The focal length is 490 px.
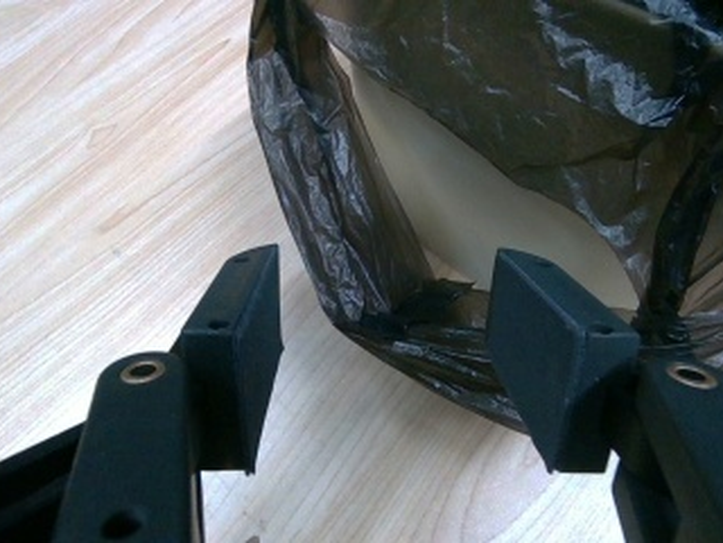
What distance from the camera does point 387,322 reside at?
0.159 meters

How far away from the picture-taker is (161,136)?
27.9 centimetres

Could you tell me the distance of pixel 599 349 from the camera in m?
0.075

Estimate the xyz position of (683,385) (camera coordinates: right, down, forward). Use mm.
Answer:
(44, 16, 68)

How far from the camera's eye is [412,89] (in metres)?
0.128

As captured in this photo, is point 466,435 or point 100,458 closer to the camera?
point 100,458

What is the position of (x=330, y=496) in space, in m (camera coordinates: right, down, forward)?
(-0.012, 0.088, 0.190)

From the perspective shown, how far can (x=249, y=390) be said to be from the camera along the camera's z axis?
8.1cm

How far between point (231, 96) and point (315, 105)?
0.148 meters

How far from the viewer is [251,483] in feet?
0.634

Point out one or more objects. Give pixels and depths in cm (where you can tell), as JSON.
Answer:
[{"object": "bag", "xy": [541, 78], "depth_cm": 10.9}, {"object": "pale container", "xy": [473, 193]}]

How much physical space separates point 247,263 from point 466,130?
0.065 m

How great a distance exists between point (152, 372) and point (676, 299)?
4.48 inches

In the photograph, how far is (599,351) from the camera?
75 millimetres

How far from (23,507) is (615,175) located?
125 millimetres

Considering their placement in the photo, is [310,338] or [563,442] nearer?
[563,442]

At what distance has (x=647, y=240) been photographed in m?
0.115

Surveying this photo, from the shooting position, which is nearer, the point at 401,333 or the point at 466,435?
the point at 401,333
